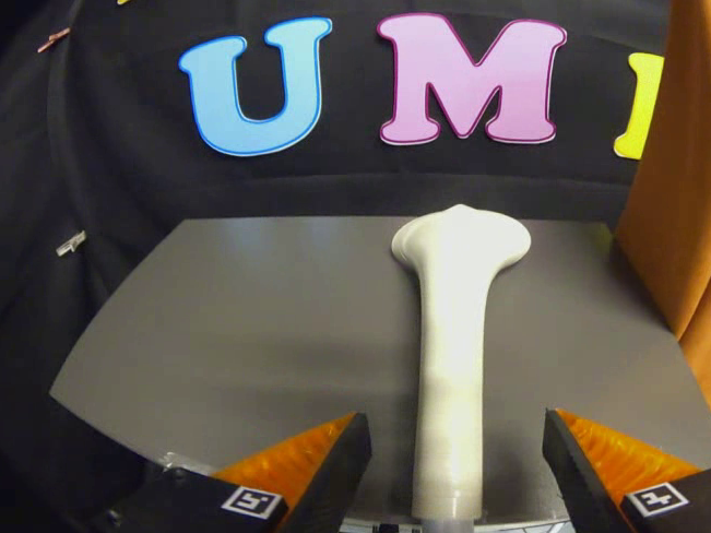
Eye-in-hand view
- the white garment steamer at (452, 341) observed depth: 19.4 cm
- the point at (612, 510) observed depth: 5.1 cm
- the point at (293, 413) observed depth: 19.8 cm
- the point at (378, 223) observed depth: 37.9 cm
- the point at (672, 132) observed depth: 15.0 cm
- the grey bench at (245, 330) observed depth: 26.9 cm
